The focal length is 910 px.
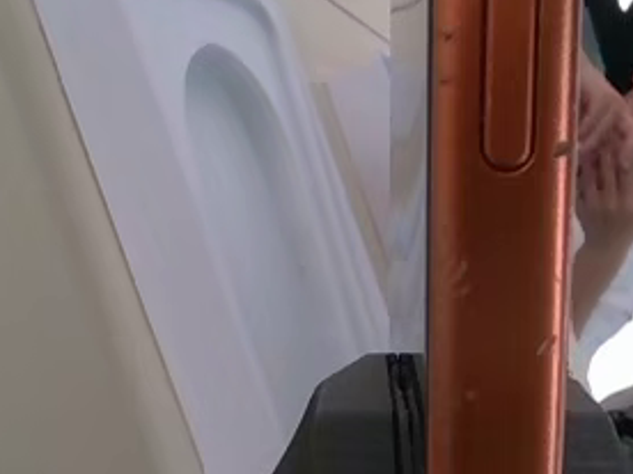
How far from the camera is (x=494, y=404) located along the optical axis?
0.059m

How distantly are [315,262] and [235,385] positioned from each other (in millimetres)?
79

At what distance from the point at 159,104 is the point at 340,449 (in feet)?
0.536

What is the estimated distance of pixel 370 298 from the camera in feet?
1.010

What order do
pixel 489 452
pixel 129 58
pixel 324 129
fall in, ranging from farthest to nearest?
pixel 324 129 → pixel 129 58 → pixel 489 452

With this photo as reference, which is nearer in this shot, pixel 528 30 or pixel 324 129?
pixel 528 30

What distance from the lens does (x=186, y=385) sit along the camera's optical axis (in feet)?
0.643

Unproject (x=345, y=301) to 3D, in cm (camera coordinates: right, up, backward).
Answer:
(0.9, -2.1, -29.1)

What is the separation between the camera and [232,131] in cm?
26.7

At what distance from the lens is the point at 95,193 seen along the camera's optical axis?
0.636 ft

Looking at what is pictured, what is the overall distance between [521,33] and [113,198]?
0.149m

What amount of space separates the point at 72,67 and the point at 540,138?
15.9 centimetres

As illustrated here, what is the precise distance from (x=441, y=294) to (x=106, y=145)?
15.3 centimetres

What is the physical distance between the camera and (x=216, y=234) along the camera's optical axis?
0.782 feet

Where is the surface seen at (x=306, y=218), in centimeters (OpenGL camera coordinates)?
(-0.3, 0.5, -28.4)

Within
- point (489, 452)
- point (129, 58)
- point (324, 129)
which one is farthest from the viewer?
point (324, 129)

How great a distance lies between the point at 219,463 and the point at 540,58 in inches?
6.03

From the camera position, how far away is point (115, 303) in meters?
0.186

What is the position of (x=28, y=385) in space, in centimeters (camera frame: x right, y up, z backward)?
(-4.9, -2.6, -15.5)

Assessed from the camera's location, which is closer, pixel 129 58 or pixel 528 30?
pixel 528 30

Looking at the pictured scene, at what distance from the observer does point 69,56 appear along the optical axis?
0.202 m

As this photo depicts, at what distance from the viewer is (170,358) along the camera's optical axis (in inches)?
7.66
